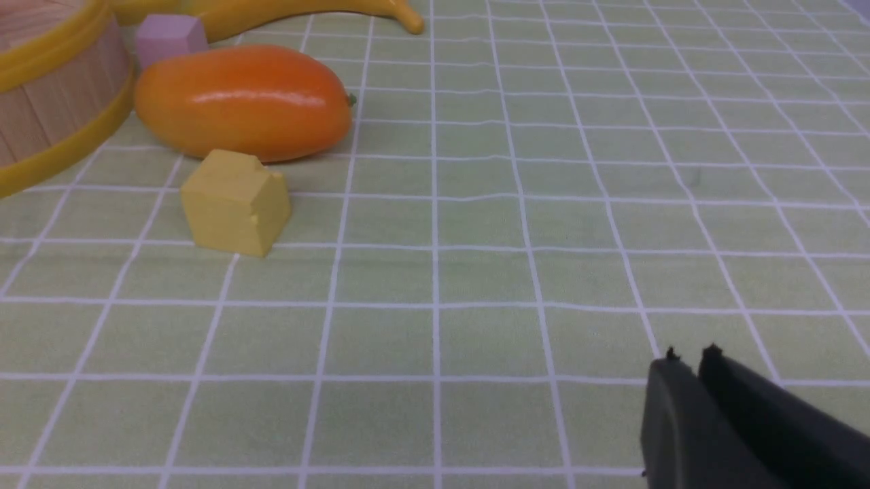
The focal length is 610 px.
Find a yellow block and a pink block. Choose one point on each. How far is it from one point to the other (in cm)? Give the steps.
Yellow block: at (234, 204), depth ≈ 28.4 cm
Pink block: at (168, 37), depth ≈ 38.8 cm
Offset across the image ≈ 13.7 cm
Depth offset = 38.8 - 28.4 = 10.4 cm
Total distance = sqrt(offset across the image^2 + depth offset^2) = sqrt(13.7^2 + 10.4^2) = 17.2 cm
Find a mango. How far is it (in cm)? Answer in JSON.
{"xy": [245, 101], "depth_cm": 32.7}
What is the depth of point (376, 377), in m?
0.26
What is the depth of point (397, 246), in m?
0.32
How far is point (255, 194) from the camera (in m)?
0.29
